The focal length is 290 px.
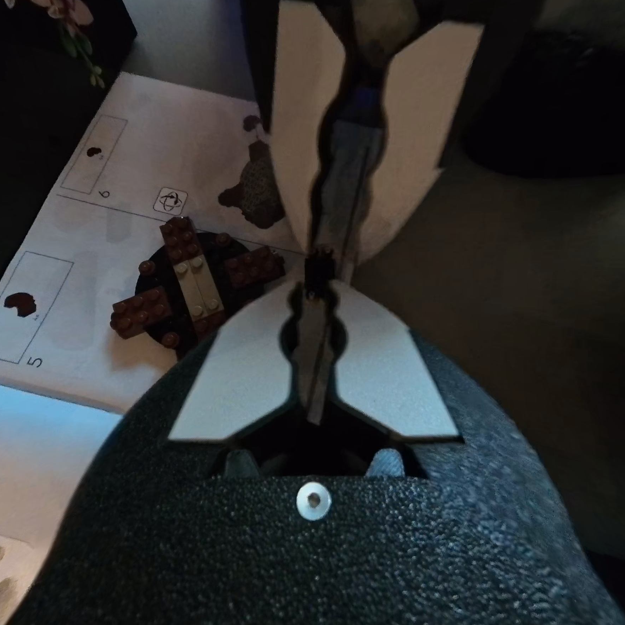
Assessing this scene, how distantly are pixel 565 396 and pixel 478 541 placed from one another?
0.147 m

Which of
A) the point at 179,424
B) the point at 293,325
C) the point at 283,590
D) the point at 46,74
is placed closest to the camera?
the point at 283,590

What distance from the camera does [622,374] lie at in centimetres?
15.3

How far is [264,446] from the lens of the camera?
0.071 meters

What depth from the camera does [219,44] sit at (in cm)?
19.2

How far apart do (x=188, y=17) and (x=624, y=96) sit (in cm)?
29.3

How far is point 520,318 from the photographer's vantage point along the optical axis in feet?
0.517

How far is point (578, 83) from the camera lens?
17.4 centimetres

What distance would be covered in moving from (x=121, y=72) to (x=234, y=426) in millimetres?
242

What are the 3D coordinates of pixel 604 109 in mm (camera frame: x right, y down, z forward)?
(178, -124, 170)

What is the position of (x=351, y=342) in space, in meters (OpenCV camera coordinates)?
(0.012, 0.009, 0.090)

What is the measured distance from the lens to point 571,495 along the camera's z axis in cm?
13.8

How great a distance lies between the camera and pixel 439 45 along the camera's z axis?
0.294 ft

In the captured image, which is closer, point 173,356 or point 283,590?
point 283,590

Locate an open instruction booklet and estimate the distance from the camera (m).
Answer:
(121, 220), 0.159 m

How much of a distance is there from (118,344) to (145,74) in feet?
0.580

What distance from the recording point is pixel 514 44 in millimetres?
86

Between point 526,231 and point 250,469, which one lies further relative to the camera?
point 526,231
